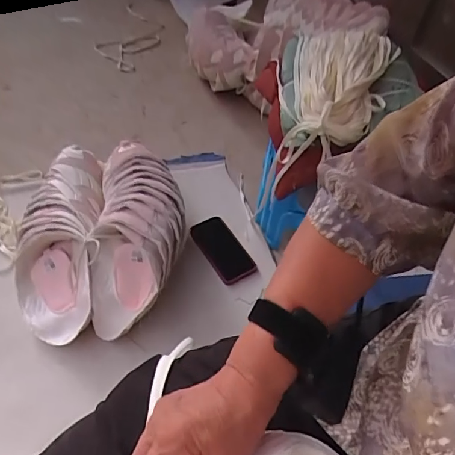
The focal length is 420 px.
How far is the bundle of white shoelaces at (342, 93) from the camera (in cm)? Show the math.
Opposite edges: (282, 56), (398, 56)
Physical span ≈ 21.6 cm
Apparent span = 398 - 282 = 116 px
Distance = focal length × physical span / apparent span = 420 × 21.6 / 116 = 78.2 cm
